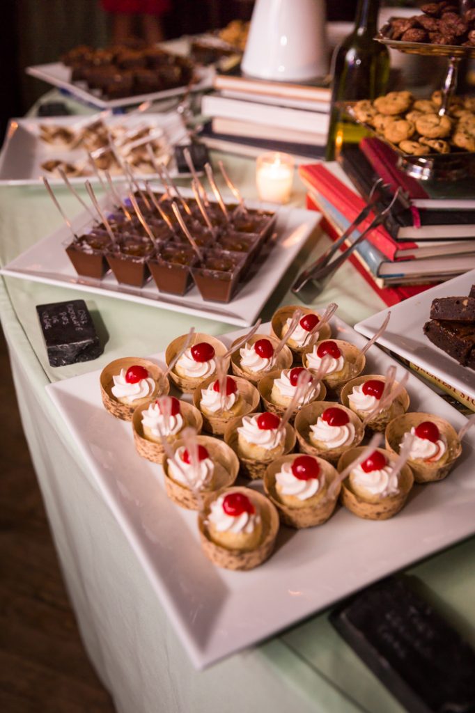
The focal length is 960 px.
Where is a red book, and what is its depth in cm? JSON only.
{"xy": [350, 206], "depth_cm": 106.8}
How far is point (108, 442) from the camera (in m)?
0.83
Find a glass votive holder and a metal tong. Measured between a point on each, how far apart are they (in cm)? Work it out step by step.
Glass votive holder: at (274, 177), depth ≈ 118.3 cm
Metal tong: at (323, 262), depth ≈ 104.3 cm
Difference across the image ≈ 12.8 cm
Depth difference = 118.3 - 104.3 = 14.0 cm
Distance = √(difference across the image² + depth difference²) = √(12.8² + 14.0²) = 19.0 cm
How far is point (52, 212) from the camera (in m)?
1.17
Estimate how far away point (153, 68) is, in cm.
152.5
